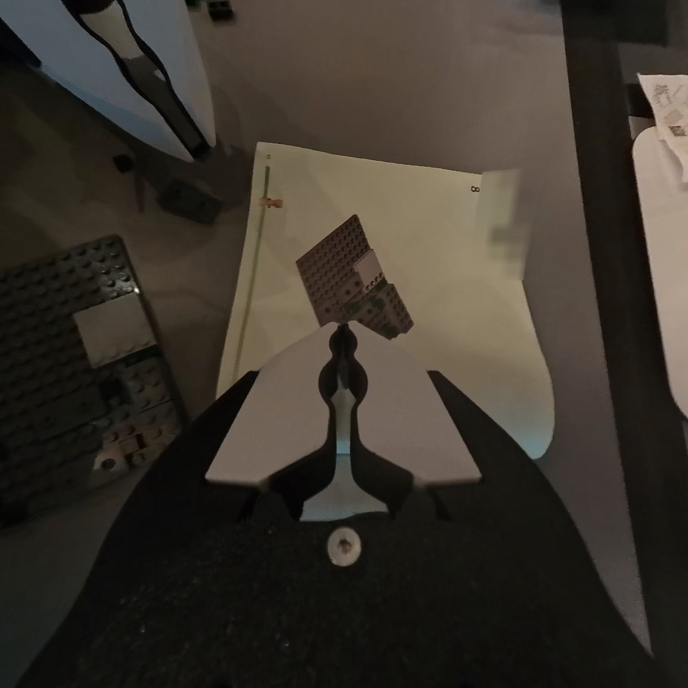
Please determine whether the spot at (190, 80) is closer to the camera than the spot at (512, 104). -> yes
Can you tell if the spot at (573, 219) is more than 0.41 m away from the camera? -> no
Which is more close to camera, the spot at (69, 394) or the spot at (593, 205)? -> the spot at (69, 394)
